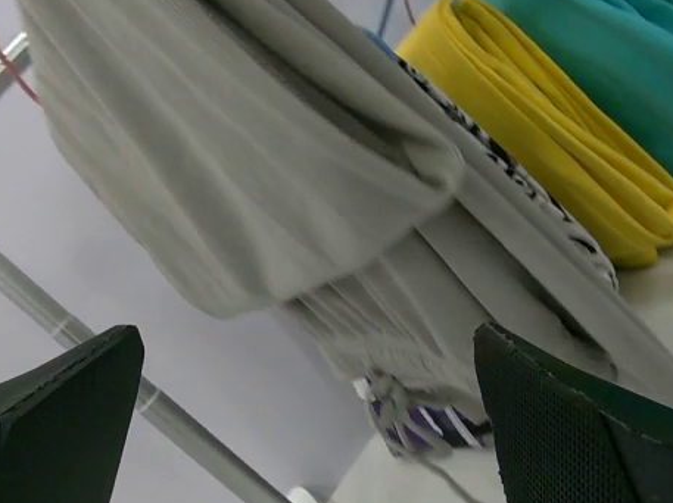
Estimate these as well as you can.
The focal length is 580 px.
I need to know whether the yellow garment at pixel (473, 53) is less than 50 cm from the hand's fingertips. yes
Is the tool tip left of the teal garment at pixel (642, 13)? yes
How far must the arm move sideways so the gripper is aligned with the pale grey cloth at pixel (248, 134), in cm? left by 2 cm
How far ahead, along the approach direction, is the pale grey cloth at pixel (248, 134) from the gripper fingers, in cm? 7 cm
